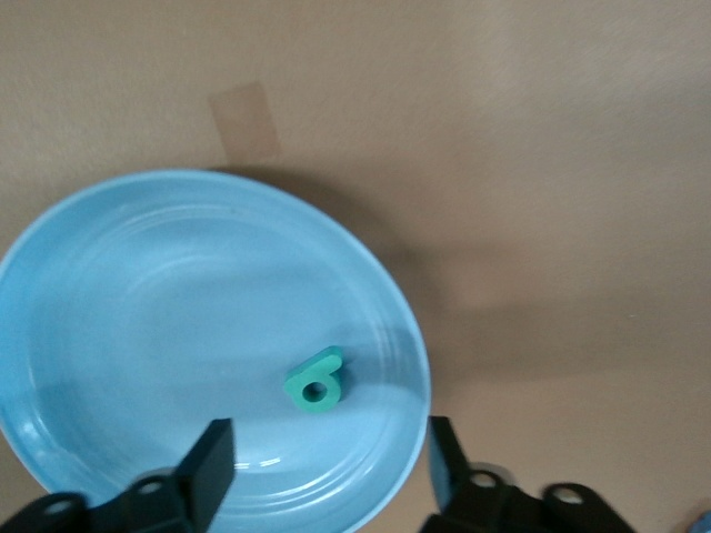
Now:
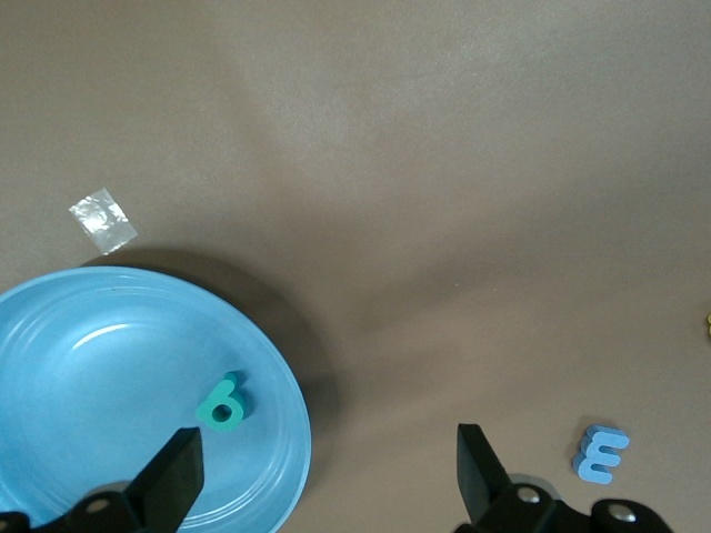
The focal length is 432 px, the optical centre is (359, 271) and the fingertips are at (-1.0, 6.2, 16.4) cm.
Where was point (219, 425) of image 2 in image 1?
[307, 405]
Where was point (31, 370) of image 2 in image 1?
[100, 281]
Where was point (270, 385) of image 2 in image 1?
[379, 373]
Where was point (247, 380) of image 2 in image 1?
[353, 360]
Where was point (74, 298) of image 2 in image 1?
[180, 209]
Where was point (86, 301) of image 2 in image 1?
[192, 216]
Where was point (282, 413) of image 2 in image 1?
[385, 409]
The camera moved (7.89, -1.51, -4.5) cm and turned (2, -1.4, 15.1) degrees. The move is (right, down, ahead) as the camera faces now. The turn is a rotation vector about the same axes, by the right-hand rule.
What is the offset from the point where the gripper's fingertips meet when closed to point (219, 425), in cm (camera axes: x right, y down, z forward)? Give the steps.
In image 1: (307, 405)
Lens distortion: small
Without the rotation = (307, 405) rotated by (-2, 1.4, -15.1) degrees = (356, 429)
Shift in x = 356 - 219 = 137 px
Pixels from centre = 356 - 359 = -3 px
Depth = (focal length * move right - pixels from centre * move ahead) / shift = (432 * 7.89 - (-3) * (-4.5)) / 137 = (3408.48 - 13.5) / 137 = 3394.98 / 137 = 24.8 cm
Right of the camera = (x - centre x) * depth / focal length = (219 - 359) * 24.8 / 432 = -8.0 cm
Down from the camera = (y - centre y) * depth / focal length = (425 - 271) * 24.8 / 432 = 8.8 cm
From the fingertips = (right, down, depth) - fingertips = (-8.0, 8.8, 24.8) - (-1.0, 6.2, 16.4) = (-7.0, 2.6, 8.4) cm
Between the fingers? no
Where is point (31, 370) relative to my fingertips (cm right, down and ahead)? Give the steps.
In image 1: (100, 281)
Lens distortion: small
Without the rotation = (100, 281) rotated by (-2, 1.4, -15.1) degrees = (126, 361)
Shift in x = 126 - 31 = 95 px
Pixels from centre = 126 - 359 = -233 px
Depth = (focal length * move right - pixels from centre * move ahead) / shift = (432 * 7.89 - (-233) * (-4.5)) / 95 = (3408.48 - 1048.5) / 95 = 2359.98 / 95 = 24.8 cm
Right of the camera ≈ -19.0 cm
Down from the camera ≈ 5.8 cm
From the fingertips = (right, down, depth) - fingertips = (-19.0, 5.8, 24.8) - (-1.0, 6.2, 16.4) = (-18.0, -0.4, 8.4) cm
Between the fingers? no
